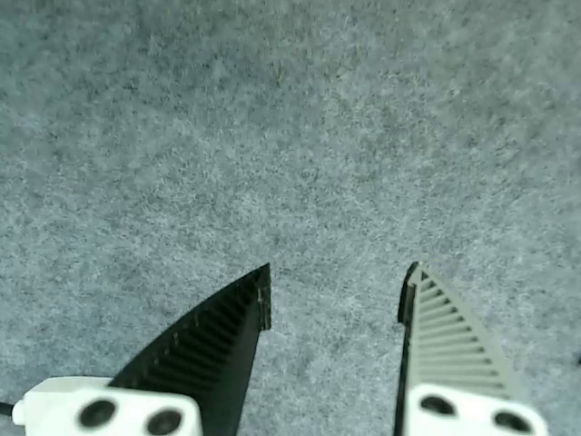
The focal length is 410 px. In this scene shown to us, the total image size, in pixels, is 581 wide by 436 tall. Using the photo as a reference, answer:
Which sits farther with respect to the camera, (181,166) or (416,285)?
(181,166)

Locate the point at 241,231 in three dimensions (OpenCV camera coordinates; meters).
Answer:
(-0.022, 0.006, 0.187)

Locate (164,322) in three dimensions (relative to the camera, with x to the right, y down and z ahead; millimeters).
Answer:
(-60, 50, 198)

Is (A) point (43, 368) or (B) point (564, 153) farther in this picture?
(A) point (43, 368)

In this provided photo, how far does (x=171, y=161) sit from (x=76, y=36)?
6.4cm

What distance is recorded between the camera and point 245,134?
0.586 ft

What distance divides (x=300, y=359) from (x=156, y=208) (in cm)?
9.8

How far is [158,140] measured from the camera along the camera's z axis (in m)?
0.181

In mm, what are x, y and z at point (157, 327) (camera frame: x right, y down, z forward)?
(-64, 53, 199)

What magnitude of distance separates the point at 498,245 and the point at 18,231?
8.64 inches

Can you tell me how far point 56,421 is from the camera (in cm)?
6.9

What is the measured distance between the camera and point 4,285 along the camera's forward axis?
198 mm

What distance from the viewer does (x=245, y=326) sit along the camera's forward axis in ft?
0.348

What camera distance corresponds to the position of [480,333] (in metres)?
0.095

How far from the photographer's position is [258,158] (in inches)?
7.10

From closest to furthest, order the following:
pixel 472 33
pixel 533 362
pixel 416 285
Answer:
1. pixel 416 285
2. pixel 472 33
3. pixel 533 362

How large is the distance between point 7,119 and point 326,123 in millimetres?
141

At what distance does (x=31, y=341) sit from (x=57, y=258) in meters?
0.047

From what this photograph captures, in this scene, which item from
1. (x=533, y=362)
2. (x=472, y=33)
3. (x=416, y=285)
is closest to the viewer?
(x=416, y=285)

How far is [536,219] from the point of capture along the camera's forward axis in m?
0.179

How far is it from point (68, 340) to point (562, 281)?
233 mm

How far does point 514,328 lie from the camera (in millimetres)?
189
